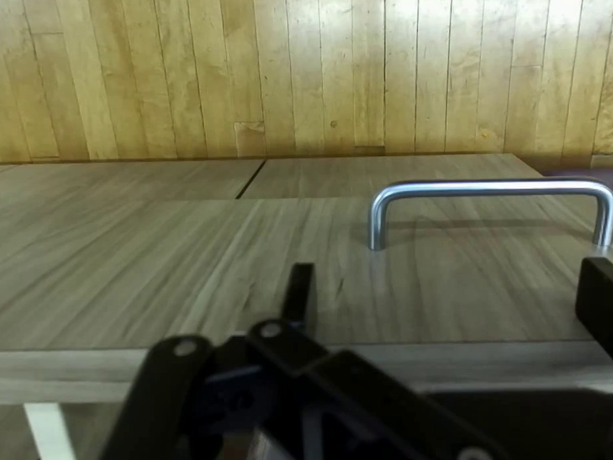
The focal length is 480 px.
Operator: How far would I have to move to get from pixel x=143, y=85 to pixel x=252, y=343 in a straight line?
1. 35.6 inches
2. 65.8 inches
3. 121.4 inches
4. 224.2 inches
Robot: 1.
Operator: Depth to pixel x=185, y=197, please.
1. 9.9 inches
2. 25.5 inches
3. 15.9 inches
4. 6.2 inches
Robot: 2.
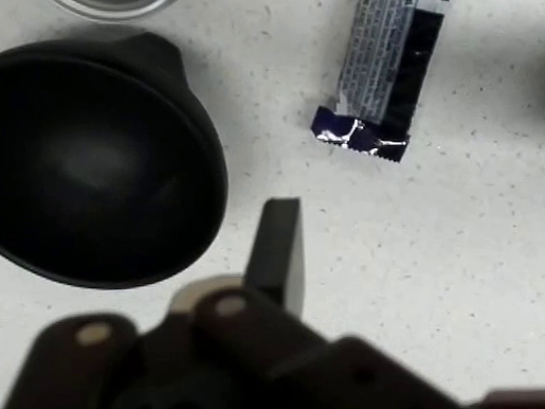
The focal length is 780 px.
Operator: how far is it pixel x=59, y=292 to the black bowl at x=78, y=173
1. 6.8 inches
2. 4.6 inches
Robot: 2.
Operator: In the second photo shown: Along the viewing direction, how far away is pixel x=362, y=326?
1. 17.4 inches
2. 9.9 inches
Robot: 1.
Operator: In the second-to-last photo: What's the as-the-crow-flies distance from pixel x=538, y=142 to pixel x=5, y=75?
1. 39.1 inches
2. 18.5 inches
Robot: 1.
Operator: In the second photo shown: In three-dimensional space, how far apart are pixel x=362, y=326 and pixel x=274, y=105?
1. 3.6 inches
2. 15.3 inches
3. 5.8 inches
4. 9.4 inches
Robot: 3.
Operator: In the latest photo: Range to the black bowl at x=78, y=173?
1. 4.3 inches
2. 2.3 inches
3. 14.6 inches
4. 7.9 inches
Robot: 3.
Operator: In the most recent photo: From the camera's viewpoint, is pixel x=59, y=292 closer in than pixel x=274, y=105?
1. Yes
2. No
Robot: 2.
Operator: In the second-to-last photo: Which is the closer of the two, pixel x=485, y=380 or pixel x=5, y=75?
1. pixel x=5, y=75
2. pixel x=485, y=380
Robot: 2.
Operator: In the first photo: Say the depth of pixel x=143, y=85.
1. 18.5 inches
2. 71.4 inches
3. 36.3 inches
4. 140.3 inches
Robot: 3.
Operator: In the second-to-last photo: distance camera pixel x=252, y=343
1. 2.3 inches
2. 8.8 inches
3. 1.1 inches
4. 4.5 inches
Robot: 4.
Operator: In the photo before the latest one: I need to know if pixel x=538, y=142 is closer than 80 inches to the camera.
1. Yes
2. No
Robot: 1.
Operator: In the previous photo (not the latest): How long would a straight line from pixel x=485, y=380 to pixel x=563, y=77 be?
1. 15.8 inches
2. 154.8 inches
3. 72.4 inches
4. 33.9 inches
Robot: 4.
